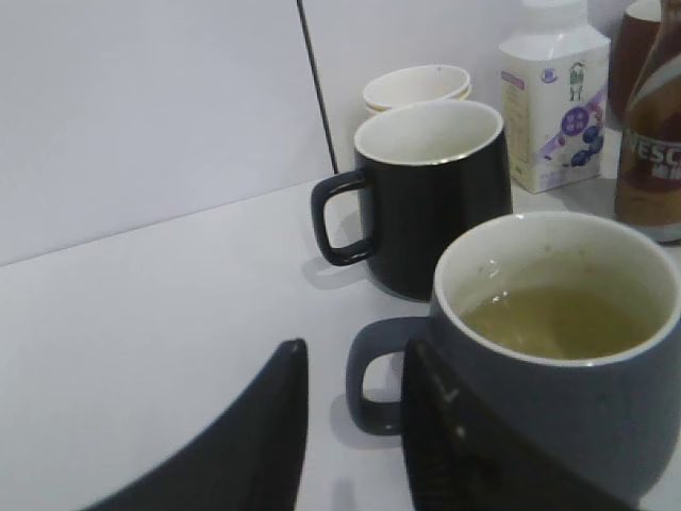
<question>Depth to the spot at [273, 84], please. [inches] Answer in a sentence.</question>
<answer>The camera is separated from the spot at [273, 84] by 15.4 inches.</answer>
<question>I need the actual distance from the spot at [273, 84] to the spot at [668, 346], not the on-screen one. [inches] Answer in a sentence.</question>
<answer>The estimated distance from the spot at [668, 346] to the spot at [273, 84] is 12.4 inches.</answer>
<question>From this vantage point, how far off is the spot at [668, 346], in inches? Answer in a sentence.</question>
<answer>Seen from the camera, the spot at [668, 346] lies at a depth of 6.1 inches.</answer>
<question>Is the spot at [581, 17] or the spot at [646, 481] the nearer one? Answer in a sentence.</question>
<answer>Of the spot at [581, 17] and the spot at [646, 481], the shallower in depth is the spot at [646, 481].</answer>
